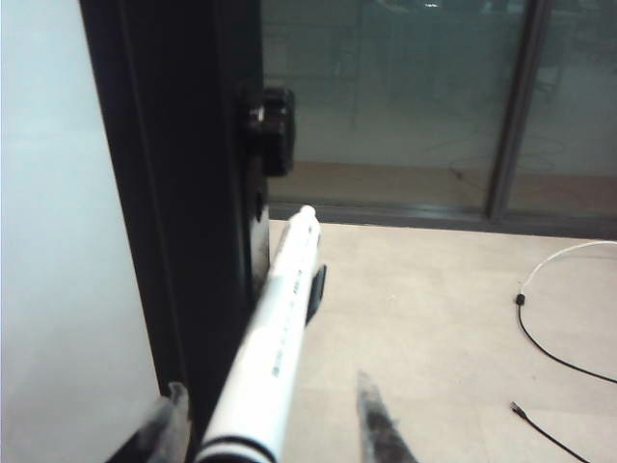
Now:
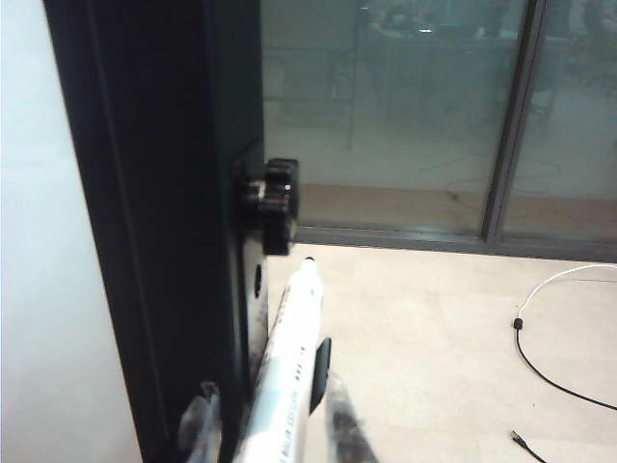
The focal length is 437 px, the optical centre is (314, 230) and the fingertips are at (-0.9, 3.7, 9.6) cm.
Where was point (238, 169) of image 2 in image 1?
[240, 91]
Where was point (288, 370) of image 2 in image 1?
[287, 286]
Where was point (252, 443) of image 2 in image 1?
[254, 335]
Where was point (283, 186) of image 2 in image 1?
[280, 110]
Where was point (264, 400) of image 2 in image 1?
[265, 305]
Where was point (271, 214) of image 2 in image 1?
[269, 136]
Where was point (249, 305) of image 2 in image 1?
[251, 229]
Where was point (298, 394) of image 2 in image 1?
[295, 304]
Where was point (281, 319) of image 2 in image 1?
[281, 249]
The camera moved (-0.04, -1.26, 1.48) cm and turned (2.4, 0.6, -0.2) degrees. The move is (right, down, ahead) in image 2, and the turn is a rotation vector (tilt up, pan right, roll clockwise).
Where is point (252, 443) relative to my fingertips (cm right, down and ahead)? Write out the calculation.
Same point in image 1: (254, 335)
Lens distortion: small
With the camera's turn undone = (254, 335) rotated by (-2.4, -0.6, 0.2) degrees = (248, 355)
Parallax in y = 355 - 443 = -88 px
Pixels from centre = 355 - 230 = 125 px
Depth = (focal length * move down - pixels from centre * move ahead) / parallax = (437 * (-1.26) - 125 * 1.48) / (-88) = (-550.62 - 185) / (-88) = -735.62 / (-88) = 8.4 cm
Right of the camera = (x - centre x) * depth / focal length = (252 - 314) * 8.4 / 437 = -1.2 cm
Down from the camera = (y - centre y) * depth / focal length = (443 - 230) * 8.4 / 437 = 4.1 cm
From the fingertips = (right, down, depth) - fingertips = (-1.2, 4.1, 8.4) - (-0.9, 3.7, 9.6) = (-0.3, 0.4, -1.2) cm
Would closing now pinch that exact spot? yes
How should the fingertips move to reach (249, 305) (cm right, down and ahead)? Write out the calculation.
Same point in image 1: (251, 229)
Lens distortion: small
With the camera's turn undone = (251, 229) rotated by (-2.4, -0.6, 0.2) degrees = (246, 247)
Parallax in y = 247 - 305 = -58 px
Pixels from centre = 247 - 230 = 17 px
Depth = (focal length * move down - pixels from centre * move ahead) / parallax = (437 * (-1.26) - 17 * 1.48) / (-58) = (-550.62 - 25.16) / (-58) = -575.78 / (-58) = 9.9 cm
Right of the camera = (x - centre x) * depth / focal length = (249 - 314) * 9.9 / 437 = -1.5 cm
Down from the camera = (y - centre y) * depth / focal length = (305 - 230) * 9.9 / 437 = 1.7 cm
From the fingertips = (right, down, depth) - fingertips = (-1.5, 1.7, 9.9) - (-0.9, 3.7, 9.6) = (-0.6, -2.0, 0.3) cm
Would closing now pinch that exact spot? maybe
